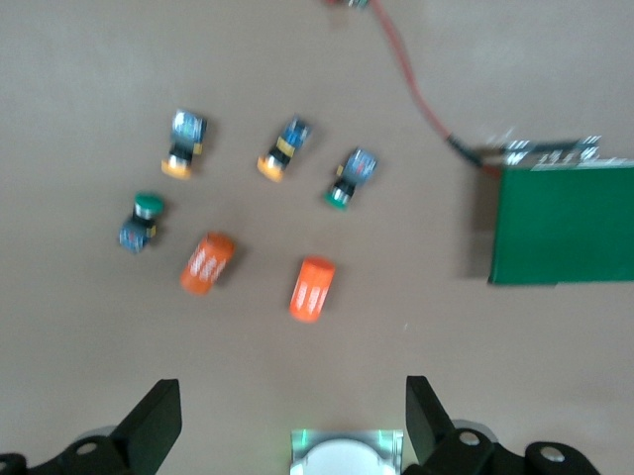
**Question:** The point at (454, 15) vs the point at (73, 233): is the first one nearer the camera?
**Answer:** yes

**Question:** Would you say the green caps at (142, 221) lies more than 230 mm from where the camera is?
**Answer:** yes

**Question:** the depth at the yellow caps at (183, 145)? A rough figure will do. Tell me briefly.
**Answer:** It's about 487 mm away.

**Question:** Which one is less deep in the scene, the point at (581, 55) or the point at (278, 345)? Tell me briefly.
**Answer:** The point at (581, 55) is closer to the camera.

